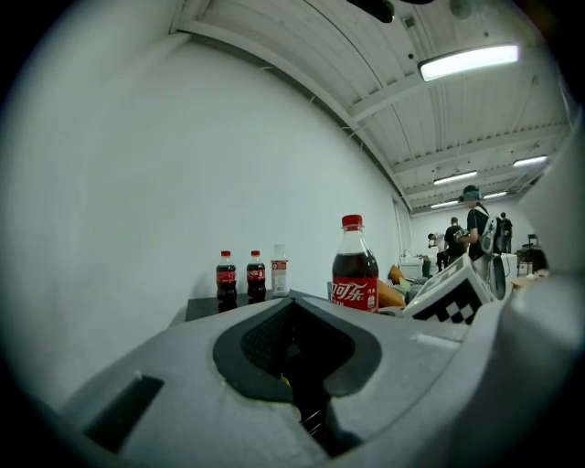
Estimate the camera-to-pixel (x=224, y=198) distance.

54.5 cm

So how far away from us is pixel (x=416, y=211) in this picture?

516.3 cm

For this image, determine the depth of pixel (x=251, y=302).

39.0 cm

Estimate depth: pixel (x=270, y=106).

78.8 cm

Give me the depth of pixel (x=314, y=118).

115.2 cm

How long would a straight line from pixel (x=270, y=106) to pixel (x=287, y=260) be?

106.2 cm

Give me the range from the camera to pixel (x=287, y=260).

47.9 cm

